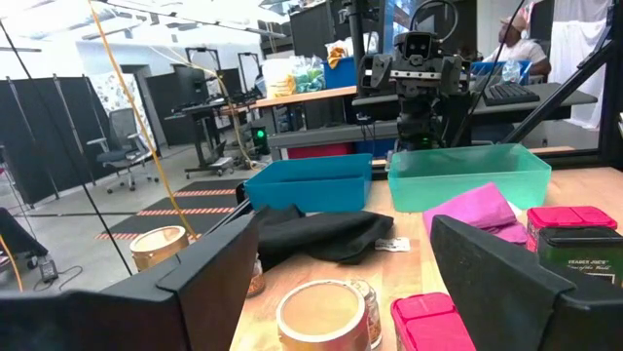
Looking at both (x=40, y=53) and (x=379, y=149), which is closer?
(x=379, y=149)

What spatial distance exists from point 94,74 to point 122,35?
2.727 ft

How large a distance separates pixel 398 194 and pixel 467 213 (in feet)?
0.419

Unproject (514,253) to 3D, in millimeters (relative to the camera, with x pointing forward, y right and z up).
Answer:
(75, 48, -18)

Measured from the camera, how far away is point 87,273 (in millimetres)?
2364

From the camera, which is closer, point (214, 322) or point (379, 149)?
point (214, 322)

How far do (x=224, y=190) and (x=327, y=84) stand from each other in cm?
201.3

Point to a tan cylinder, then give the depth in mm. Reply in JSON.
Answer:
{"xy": [326, 314], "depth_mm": 200}

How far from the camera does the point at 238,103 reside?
477.1 centimetres

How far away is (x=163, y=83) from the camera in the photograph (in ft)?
17.267

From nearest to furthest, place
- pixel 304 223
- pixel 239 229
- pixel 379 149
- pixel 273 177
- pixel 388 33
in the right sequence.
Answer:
pixel 239 229 < pixel 304 223 < pixel 273 177 < pixel 388 33 < pixel 379 149

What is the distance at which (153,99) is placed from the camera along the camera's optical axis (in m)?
5.453

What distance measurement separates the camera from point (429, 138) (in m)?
0.715

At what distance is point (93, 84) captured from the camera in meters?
5.130

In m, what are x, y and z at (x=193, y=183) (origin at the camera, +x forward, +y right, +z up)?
(4.305, -1.650, -0.070)

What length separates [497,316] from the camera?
74 millimetres

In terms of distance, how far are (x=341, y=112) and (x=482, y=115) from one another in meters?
1.652

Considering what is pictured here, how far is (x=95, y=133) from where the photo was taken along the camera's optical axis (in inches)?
201.79
